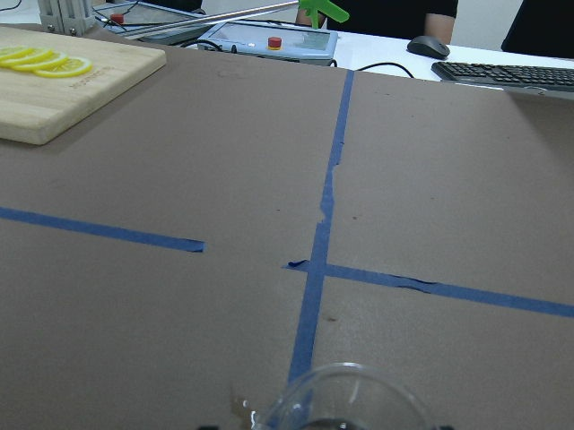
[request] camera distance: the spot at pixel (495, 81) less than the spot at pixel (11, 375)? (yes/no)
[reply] No
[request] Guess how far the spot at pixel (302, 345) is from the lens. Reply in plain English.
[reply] Somewhere near 207 mm.
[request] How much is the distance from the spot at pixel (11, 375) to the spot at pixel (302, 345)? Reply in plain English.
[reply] About 132 mm apart.
